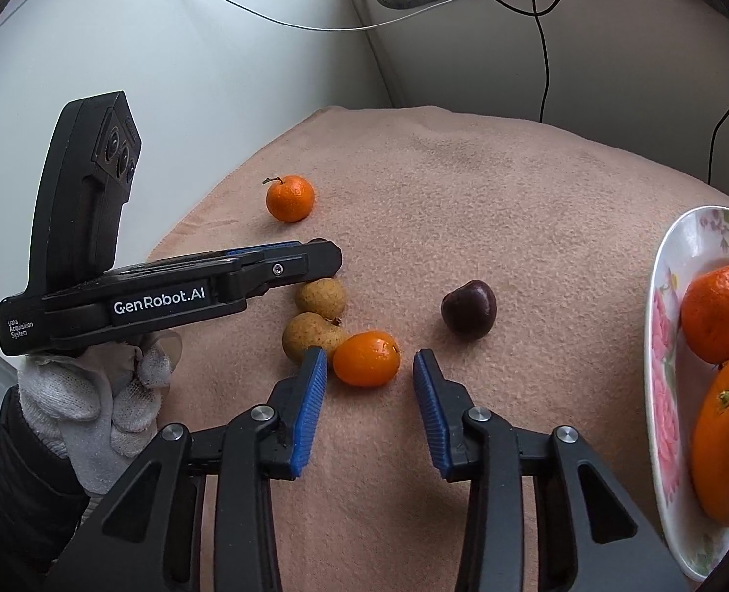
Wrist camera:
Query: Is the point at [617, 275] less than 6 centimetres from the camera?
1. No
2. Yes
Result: 1
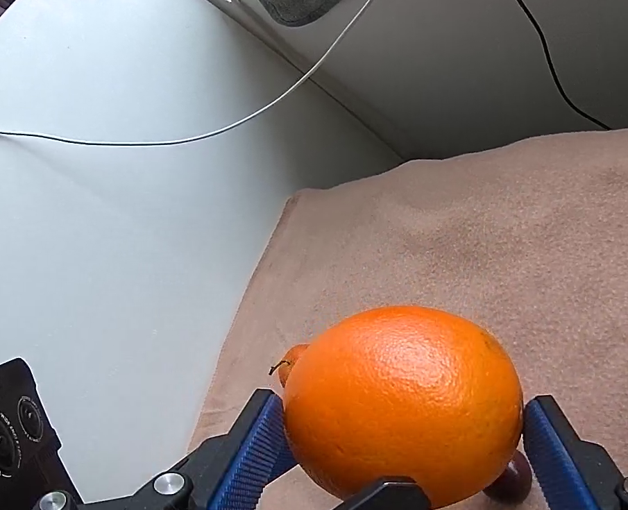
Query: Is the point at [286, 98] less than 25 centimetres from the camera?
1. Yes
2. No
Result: 2
